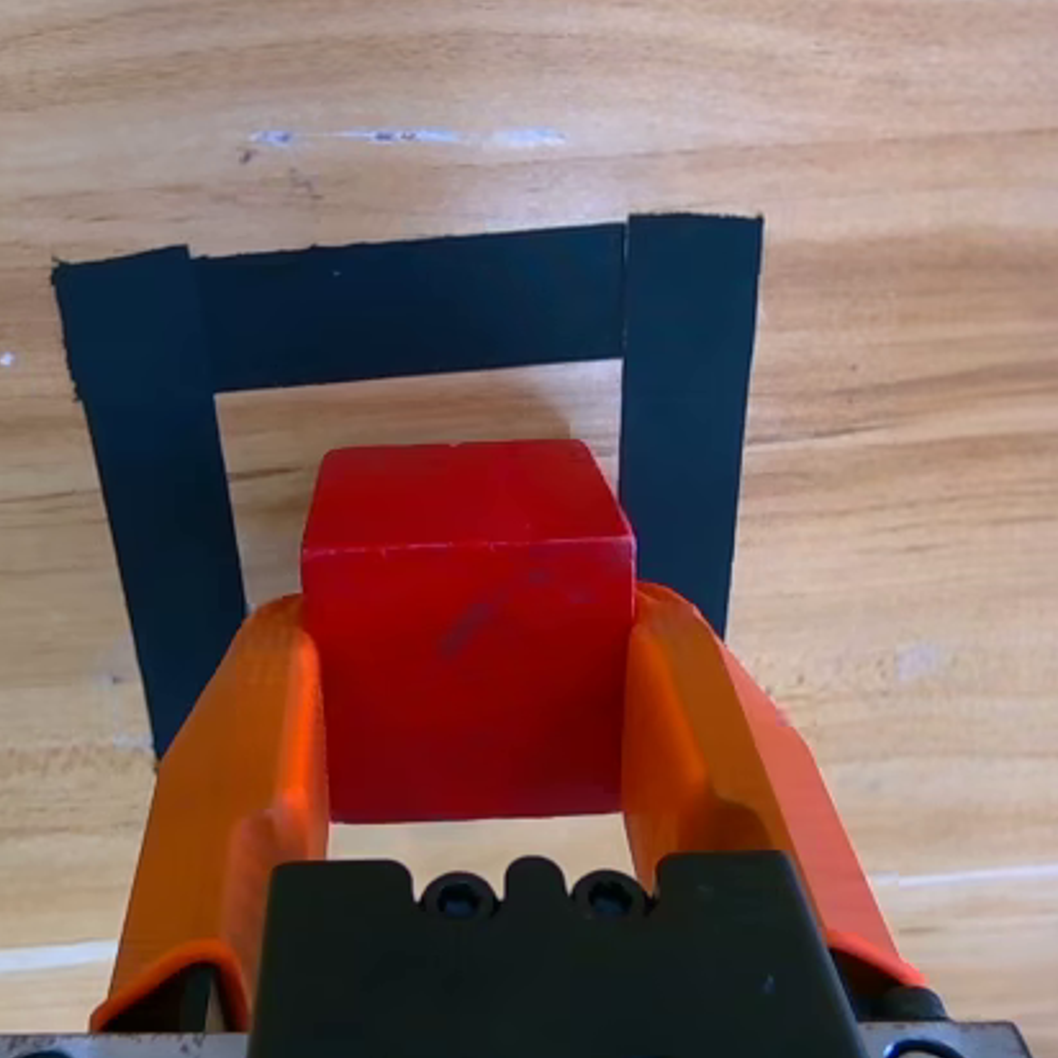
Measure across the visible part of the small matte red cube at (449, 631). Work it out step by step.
True size ≈ 3.9 cm
Edge pixels: (312, 637), (630, 625)
Size in pixels = √((630 − 312)² + (637 − 625)²) = 318 px
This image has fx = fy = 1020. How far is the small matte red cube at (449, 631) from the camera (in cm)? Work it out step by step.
Depth = focal length × true size / size in pixels = 1020 × 3.9 / 318 = 12.5 cm
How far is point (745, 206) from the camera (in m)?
0.145
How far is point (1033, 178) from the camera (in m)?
0.145
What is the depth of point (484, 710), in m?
0.129
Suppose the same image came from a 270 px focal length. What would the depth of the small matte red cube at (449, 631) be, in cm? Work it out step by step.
Depth = focal length × true size / size in pixels = 270 × 3.9 / 318 = 3.3 cm
